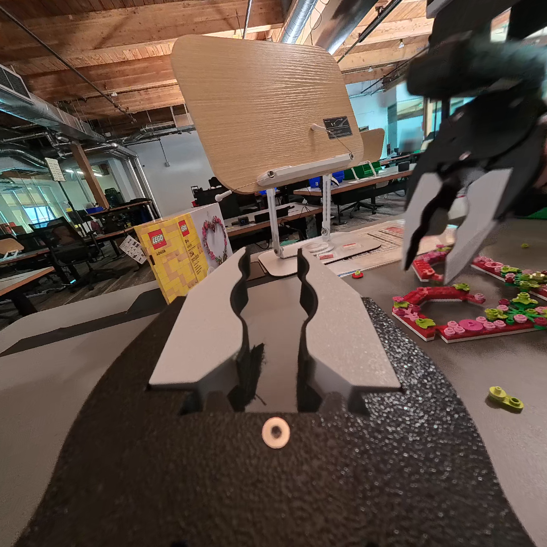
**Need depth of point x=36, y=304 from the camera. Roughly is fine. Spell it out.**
Three hundred thirty-eight centimetres

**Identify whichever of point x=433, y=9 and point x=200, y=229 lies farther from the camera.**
Point x=433, y=9

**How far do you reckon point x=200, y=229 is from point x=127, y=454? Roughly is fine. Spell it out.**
Thirty-five centimetres

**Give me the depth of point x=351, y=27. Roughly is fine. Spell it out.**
Two hundred ninety-six centimetres

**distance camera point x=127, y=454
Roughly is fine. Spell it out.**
Five centimetres

